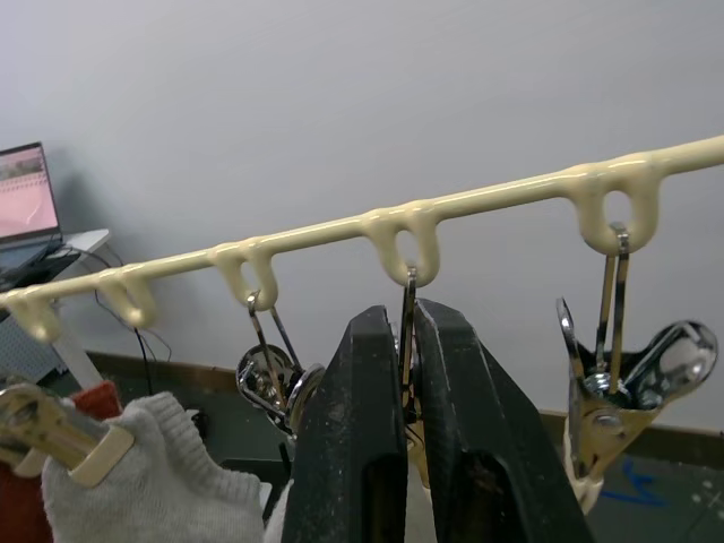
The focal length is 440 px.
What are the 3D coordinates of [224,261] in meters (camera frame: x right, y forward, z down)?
(-0.044, 0.139, -0.003)

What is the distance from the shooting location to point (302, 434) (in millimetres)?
67

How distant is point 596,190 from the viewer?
10.4cm

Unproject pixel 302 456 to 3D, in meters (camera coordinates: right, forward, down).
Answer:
(-0.009, 0.063, 0.026)

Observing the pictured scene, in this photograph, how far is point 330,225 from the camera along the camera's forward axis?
0.13 metres

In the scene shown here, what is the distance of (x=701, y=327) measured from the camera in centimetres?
12.6

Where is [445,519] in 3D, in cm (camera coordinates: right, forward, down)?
(1.2, 6.6, 3.7)

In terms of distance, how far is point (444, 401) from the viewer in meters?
0.07

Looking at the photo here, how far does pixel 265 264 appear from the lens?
0.14 meters

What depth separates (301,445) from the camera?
6.5 cm

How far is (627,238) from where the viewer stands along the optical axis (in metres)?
0.11

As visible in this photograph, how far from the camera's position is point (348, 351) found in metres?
0.08
